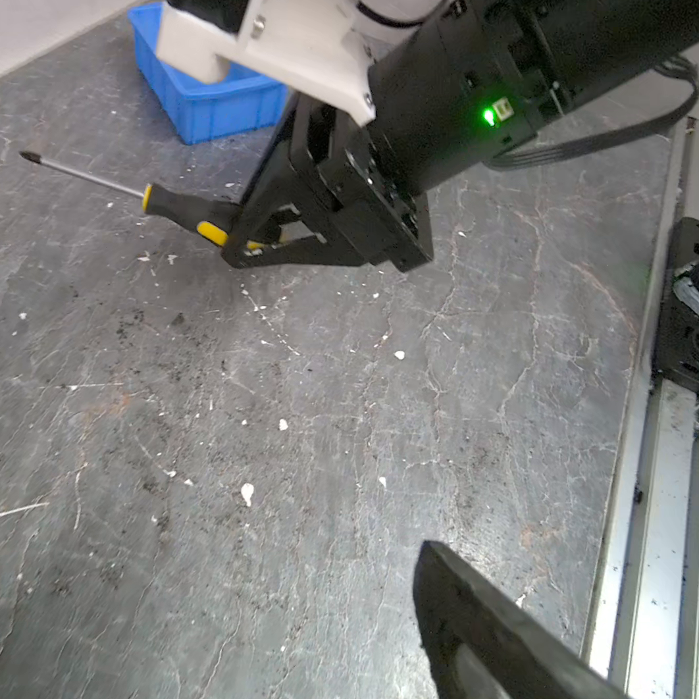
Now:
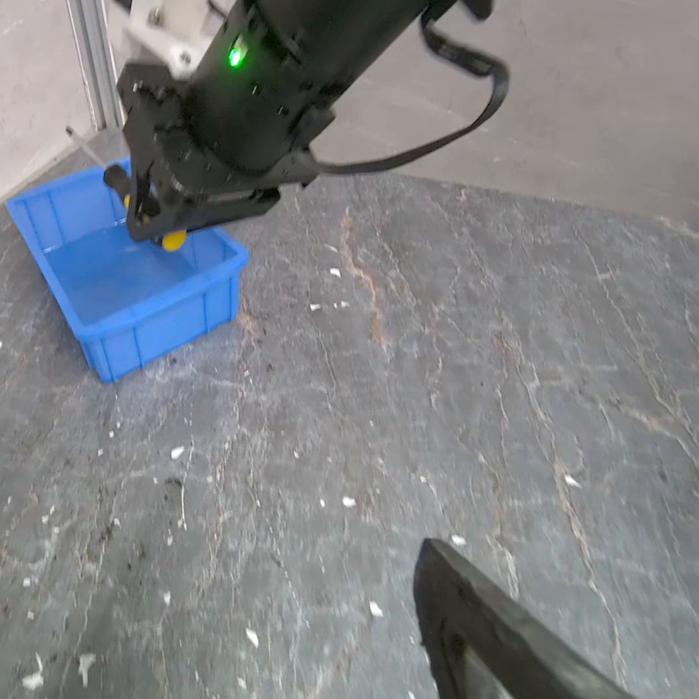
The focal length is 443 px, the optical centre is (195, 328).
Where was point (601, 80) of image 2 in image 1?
out of view
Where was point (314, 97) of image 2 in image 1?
moved
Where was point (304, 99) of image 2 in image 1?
moved
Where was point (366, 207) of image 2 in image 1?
hidden
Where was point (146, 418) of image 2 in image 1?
[212, 166]
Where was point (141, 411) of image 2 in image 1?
[209, 162]
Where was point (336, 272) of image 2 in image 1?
hidden
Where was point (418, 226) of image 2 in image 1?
hidden
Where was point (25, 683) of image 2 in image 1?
[139, 261]
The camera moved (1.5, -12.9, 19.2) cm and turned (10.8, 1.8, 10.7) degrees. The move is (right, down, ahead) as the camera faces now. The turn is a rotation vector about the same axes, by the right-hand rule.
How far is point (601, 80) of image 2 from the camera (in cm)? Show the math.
In image 1: out of view, so can't triangulate
Estimated depth ≈ 39.3 cm
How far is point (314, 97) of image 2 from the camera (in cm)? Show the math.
In image 1: it moved, so can't triangulate
Estimated depth ≈ 17.5 cm
